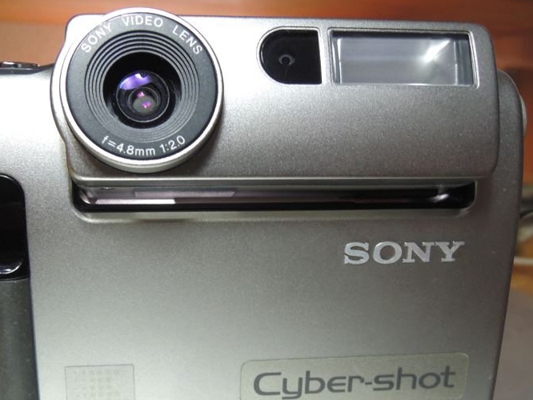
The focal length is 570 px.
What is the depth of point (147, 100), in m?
0.09
